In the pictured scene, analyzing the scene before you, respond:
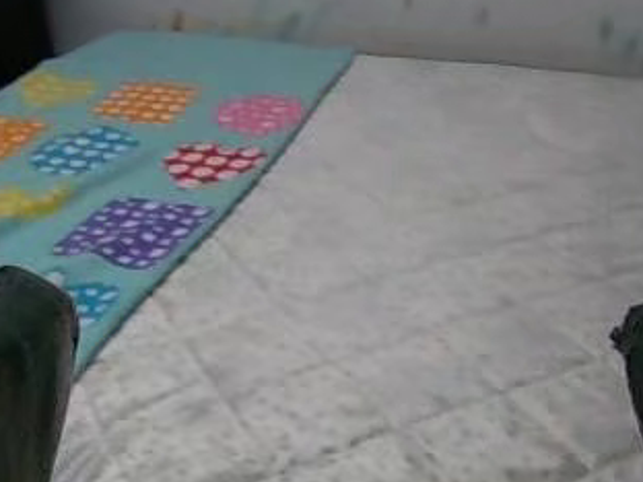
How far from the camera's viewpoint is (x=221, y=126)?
113.7cm

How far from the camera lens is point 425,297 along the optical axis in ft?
2.579

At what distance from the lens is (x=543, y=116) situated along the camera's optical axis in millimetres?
1172

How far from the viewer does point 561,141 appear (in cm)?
109.4

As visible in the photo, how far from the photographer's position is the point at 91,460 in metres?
0.606

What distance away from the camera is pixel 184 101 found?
121.5 cm

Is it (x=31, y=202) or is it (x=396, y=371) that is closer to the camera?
(x=396, y=371)

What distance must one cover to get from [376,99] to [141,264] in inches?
20.39

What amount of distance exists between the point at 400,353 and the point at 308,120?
0.528 meters

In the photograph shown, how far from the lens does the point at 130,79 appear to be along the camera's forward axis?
1289 millimetres

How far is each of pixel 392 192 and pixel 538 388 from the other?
361mm

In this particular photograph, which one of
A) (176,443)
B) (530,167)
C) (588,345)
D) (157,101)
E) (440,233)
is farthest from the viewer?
(157,101)

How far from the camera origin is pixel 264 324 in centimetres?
75.4

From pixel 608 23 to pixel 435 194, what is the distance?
1.766 ft

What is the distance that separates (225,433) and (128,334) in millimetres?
162

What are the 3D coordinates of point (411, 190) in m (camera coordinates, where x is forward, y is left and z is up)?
(0.978, -0.102, 0.056)

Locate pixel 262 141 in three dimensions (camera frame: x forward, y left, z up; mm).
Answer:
(1097, 77, 128)

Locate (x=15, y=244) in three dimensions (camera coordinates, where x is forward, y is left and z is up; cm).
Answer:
(87.3, 32.3, -0.4)

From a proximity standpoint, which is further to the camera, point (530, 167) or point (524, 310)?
point (530, 167)

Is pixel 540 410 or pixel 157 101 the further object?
pixel 157 101

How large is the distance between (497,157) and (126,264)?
48.2 centimetres

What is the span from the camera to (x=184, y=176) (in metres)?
1.009

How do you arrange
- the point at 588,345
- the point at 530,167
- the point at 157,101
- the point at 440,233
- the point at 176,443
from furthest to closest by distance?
the point at 157,101 → the point at 530,167 → the point at 440,233 → the point at 588,345 → the point at 176,443
